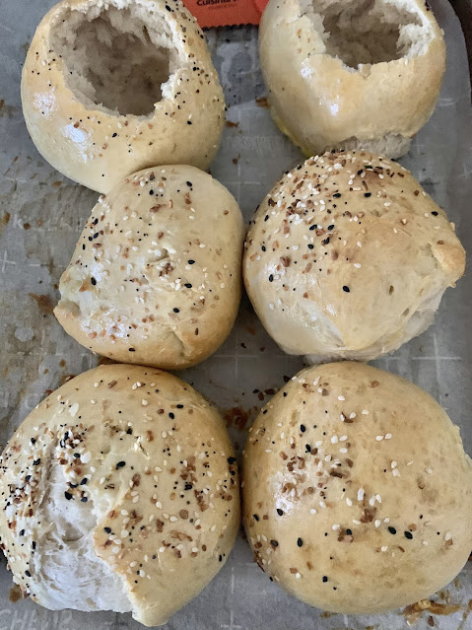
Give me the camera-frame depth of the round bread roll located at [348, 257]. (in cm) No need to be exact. 39 cm.
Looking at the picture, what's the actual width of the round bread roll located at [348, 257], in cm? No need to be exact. 10 cm.
